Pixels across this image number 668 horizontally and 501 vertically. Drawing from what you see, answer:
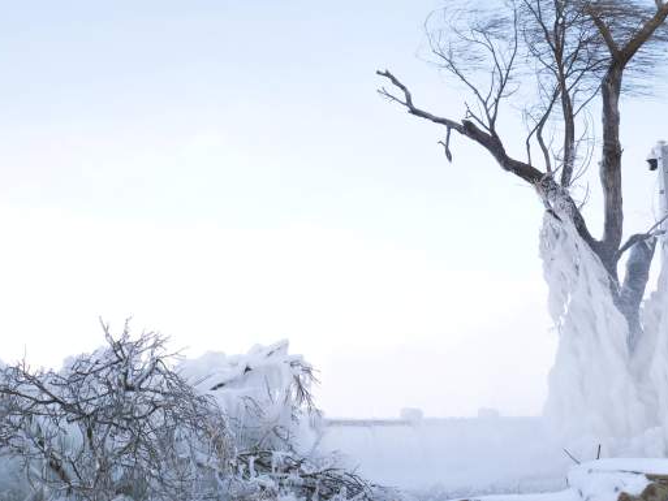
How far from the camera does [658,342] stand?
532 inches

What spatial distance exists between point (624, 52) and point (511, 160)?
2652mm

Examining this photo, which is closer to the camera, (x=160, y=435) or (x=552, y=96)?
(x=160, y=435)

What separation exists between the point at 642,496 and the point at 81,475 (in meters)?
4.92

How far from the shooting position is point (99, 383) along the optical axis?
29.8ft

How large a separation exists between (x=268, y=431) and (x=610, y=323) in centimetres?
532

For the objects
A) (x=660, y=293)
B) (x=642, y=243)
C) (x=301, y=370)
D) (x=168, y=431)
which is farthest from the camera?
(x=642, y=243)

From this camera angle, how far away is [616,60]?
17.2m

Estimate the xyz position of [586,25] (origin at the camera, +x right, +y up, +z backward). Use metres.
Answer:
(4.32, 3.86, -17.47)

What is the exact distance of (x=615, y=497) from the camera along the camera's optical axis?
23.8 ft

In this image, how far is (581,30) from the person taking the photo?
17.5 m

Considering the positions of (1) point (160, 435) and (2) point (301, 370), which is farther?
(2) point (301, 370)

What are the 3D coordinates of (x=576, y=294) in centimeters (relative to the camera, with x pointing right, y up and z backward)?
(334, -61, -1410)

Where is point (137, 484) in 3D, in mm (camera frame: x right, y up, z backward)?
(-1793, -2138, -9208)

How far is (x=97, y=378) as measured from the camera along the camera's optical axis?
9.04 meters

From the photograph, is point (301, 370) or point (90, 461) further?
point (301, 370)

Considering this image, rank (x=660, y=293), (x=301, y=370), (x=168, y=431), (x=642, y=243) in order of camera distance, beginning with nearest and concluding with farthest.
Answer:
(x=168, y=431)
(x=301, y=370)
(x=660, y=293)
(x=642, y=243)

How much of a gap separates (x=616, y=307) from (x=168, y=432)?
781cm

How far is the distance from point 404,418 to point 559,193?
13.4ft

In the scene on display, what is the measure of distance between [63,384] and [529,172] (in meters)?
9.86

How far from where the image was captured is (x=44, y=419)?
9466mm

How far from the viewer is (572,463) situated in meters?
13.3

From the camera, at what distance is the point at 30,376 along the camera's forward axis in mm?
9059
